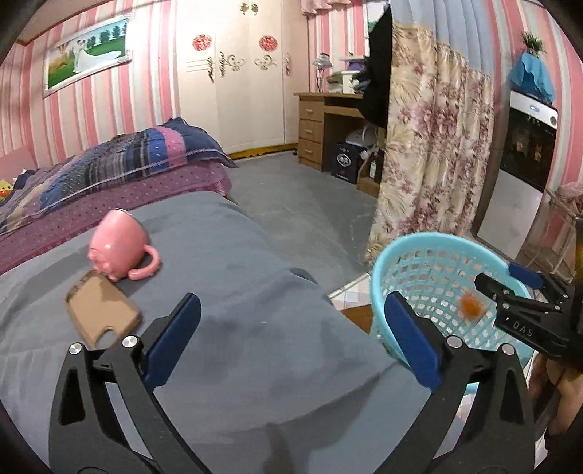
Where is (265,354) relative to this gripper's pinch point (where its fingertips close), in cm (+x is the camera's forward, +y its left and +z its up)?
(3.4, 2.1, -6.6)

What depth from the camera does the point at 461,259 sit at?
28.4 centimetres

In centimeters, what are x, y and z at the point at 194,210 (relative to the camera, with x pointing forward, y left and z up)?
(35.0, 16.2, 3.5)

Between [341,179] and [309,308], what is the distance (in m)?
1.779

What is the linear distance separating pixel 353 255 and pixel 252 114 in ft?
6.531

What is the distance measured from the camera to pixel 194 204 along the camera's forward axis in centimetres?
36.8

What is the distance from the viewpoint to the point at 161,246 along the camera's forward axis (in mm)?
278

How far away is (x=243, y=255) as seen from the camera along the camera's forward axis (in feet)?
0.873

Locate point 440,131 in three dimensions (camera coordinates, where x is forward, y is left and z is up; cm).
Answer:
(58.0, -50.1, 33.7)

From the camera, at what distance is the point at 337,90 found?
1846 mm

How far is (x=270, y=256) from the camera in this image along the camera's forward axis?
10.44 inches

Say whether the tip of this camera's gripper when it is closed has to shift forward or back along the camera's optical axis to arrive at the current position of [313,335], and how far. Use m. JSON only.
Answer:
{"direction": "forward", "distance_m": 0.051}

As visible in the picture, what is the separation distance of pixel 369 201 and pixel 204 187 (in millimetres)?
1084

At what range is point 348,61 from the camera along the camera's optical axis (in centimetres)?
157.8

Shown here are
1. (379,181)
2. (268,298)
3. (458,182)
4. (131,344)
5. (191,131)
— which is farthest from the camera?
(379,181)

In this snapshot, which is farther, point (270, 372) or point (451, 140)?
point (451, 140)

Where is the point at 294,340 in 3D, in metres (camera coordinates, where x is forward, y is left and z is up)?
(0.177, -0.003, -0.092)

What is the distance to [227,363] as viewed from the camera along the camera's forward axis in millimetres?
155

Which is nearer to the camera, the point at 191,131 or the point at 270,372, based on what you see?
the point at 270,372

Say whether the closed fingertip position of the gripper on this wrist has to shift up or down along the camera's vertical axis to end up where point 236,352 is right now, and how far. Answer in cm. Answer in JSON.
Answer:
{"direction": "down", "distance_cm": 6.5}

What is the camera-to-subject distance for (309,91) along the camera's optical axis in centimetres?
242.8

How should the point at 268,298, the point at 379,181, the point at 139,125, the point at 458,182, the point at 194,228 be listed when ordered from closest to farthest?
the point at 268,298 < the point at 194,228 < the point at 458,182 < the point at 379,181 < the point at 139,125

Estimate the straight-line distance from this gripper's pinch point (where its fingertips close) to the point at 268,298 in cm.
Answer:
8.9

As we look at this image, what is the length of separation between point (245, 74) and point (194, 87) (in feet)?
1.899

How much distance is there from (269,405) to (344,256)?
952 mm

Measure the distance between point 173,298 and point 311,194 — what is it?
1469 millimetres

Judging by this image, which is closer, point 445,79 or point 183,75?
point 445,79
